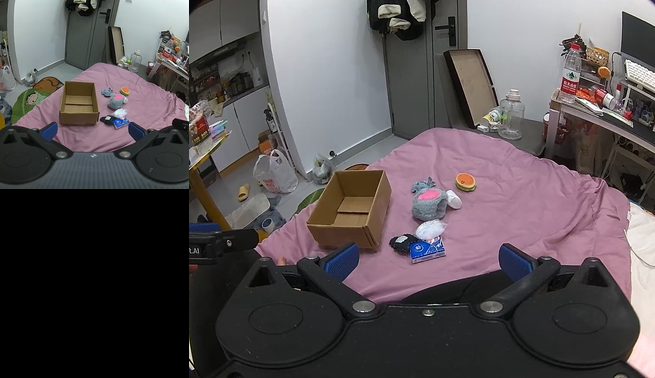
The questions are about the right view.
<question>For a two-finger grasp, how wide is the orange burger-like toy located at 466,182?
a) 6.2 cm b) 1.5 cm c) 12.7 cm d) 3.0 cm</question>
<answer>a</answer>
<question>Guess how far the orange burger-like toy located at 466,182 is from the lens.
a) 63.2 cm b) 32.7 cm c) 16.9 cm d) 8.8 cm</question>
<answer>a</answer>
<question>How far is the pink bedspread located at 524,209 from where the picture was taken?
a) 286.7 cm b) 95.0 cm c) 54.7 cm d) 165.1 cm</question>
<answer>c</answer>
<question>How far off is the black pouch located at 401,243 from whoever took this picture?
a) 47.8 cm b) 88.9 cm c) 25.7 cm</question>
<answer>a</answer>
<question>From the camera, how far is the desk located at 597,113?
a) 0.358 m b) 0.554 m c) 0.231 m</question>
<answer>b</answer>
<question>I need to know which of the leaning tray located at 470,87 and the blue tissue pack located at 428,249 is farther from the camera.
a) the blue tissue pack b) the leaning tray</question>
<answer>b</answer>
